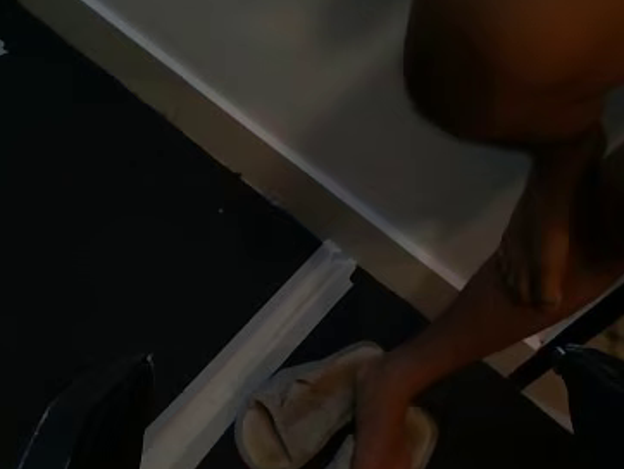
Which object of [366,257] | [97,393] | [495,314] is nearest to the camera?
[97,393]

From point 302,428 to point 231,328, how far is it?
18.1cm

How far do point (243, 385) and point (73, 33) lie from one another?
707 mm

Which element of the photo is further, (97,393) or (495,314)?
(495,314)

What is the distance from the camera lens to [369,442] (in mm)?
912

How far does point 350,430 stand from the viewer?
970 mm

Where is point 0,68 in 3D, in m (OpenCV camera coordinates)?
(-0.512, -0.274, 1.147)

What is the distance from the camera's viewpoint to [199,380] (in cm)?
93.4

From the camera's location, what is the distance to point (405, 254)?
1114 mm

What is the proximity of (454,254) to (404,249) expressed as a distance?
79 mm

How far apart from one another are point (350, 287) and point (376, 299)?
48mm

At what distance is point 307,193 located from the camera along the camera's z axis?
1147 mm

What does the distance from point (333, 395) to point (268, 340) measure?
4.94 inches

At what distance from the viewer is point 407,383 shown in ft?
3.085

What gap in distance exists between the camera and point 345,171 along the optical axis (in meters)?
1.101

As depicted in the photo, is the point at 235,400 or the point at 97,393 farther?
the point at 235,400

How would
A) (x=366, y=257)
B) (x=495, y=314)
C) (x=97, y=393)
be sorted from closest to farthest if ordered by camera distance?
(x=97, y=393)
(x=495, y=314)
(x=366, y=257)

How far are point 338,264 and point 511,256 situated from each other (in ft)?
1.342

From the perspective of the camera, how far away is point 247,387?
0.956 metres

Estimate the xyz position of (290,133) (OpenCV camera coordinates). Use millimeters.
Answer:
(-34, -160, 1118)

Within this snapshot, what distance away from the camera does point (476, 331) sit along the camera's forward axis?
0.870 metres

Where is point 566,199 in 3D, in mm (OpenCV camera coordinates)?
(269, -37, 747)

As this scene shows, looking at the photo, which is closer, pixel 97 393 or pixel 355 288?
pixel 97 393
